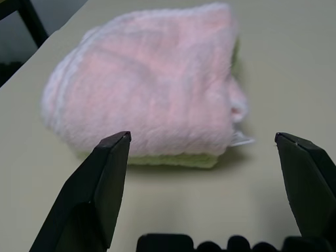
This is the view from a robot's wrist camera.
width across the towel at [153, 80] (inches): 5.8
